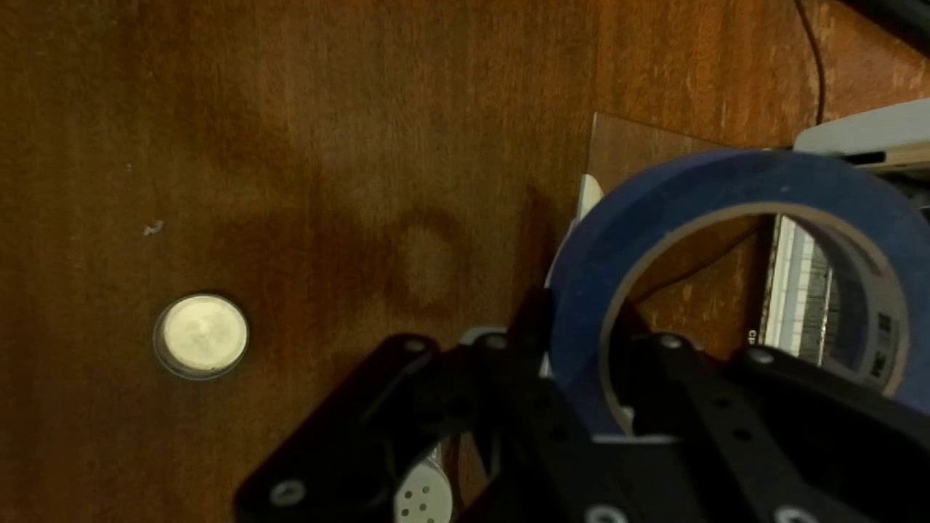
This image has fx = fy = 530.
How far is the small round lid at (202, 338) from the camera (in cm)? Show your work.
Real size ≈ 4.4 cm
Opposite edges: (180, 299), (222, 374)
Apparent size = √((222 - 180)² + (374 - 299)²) = 86 px
Distance from the camera = focal length · real size / apparent size = 530 · 4.4 / 86 = 27.1 cm
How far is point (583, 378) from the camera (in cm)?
10.5
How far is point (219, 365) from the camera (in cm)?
28.1
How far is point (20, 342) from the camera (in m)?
0.253
